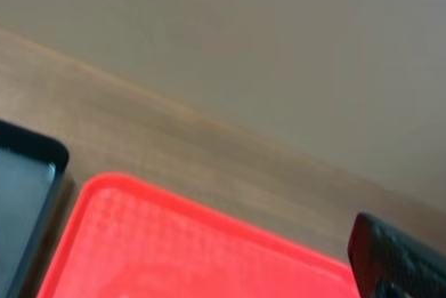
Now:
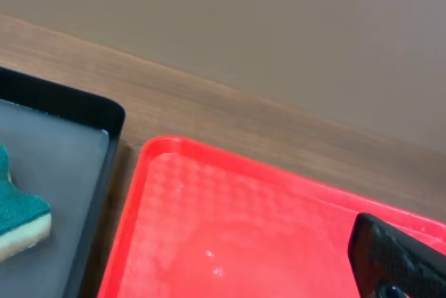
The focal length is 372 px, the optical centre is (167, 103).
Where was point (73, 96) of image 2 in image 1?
[23, 134]
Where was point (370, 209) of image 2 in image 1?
[287, 249]
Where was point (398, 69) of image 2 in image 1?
[343, 108]
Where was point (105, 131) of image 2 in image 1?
[52, 166]
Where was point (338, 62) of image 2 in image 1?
[288, 96]
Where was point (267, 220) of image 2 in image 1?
[187, 262]
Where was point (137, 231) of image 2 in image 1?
[65, 275]
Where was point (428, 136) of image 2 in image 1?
[363, 167]
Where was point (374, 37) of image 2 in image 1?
[324, 78]
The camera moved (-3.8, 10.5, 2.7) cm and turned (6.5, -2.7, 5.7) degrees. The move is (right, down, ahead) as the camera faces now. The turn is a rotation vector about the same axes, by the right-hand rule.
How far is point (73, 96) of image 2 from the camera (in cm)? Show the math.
Match in image 1: (23, 134)
Lens distortion: small
Without the rotation = (23, 134) rotated by (-6.5, 2.7, -5.7) degrees = (46, 190)
Disparity in y = 190 − 96 = 94 px
Pixels from centre = 190 − 103 = 87 px
Depth = (focal length × move down − pixels from centre × move ahead) / disparity = (372 × 10.5 − 87 × 2.7) / 94 = (3906 − 234.9) / 94 = 3671.1 / 94 = 39.1 cm
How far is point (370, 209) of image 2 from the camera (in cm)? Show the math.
Match in image 1: (287, 249)
Lens distortion: small
Without the rotation = (287, 249) rotated by (-6.5, 2.7, -5.7) degrees = (331, 289)
Disparity in y = 289 − 209 = 80 px
Pixels from centre = 289 − 103 = 186 px
Depth = (focal length × move down − pixels from centre × move ahead) / disparity = (372 × 10.5 − 186 × 2.7) / 80 = (3906 − 502.2) / 80 = 3403.8 / 80 = 42.5 cm
